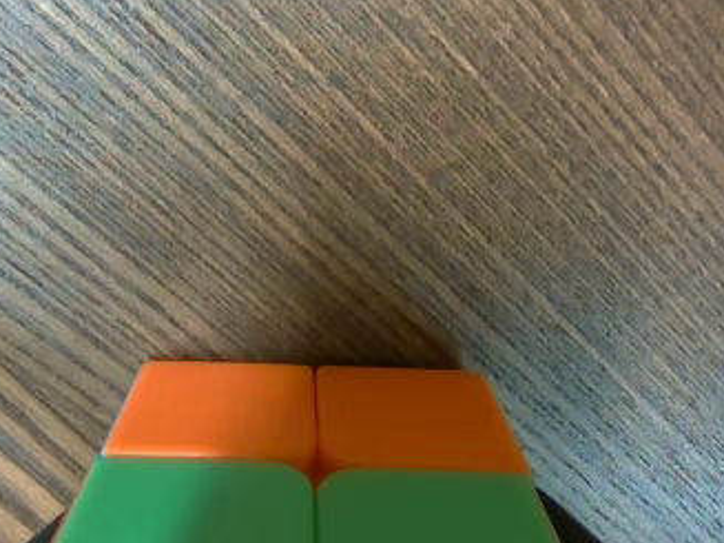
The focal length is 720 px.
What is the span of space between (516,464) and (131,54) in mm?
69

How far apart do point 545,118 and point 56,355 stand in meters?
0.07

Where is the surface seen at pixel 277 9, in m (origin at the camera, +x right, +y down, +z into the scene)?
(-0.011, -0.033, 0.090)

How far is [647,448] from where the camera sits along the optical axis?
0.12 m

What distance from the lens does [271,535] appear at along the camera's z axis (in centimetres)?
7.0

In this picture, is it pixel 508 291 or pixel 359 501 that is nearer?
pixel 359 501

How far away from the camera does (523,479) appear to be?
0.268 ft

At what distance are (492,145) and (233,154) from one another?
0.04 metres

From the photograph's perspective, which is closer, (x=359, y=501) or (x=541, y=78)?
(x=359, y=501)

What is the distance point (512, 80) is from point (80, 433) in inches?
3.10

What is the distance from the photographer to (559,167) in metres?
0.10

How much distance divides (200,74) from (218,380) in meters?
0.04

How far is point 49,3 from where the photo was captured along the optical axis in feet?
0.28

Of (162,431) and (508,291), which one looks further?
(508,291)

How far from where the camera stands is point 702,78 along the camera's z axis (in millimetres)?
100

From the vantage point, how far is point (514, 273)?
0.343 feet

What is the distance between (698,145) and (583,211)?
1.8 centimetres

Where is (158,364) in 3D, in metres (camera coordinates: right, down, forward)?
(-0.029, 0.013, 0.100)

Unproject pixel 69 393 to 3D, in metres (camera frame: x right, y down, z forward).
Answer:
(-0.042, 0.018, 0.101)

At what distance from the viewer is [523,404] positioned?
0.11 m

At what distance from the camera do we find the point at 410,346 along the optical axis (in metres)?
0.11
